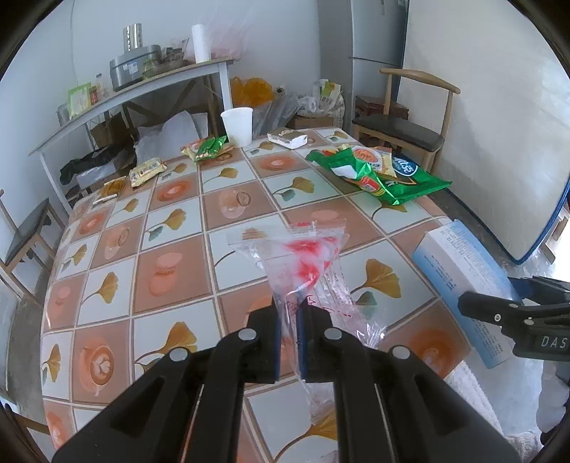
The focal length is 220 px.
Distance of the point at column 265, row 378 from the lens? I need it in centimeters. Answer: 6.1
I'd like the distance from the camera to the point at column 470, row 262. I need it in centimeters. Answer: 12.9
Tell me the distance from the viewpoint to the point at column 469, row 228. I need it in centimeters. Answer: 89.8
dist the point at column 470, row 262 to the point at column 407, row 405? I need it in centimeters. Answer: 14.9
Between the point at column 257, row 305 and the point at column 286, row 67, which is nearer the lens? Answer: point at column 257, row 305
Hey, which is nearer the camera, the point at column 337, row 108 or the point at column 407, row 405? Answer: point at column 407, row 405
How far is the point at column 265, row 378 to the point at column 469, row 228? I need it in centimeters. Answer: 132.6
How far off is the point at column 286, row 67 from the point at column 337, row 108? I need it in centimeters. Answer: 70.2
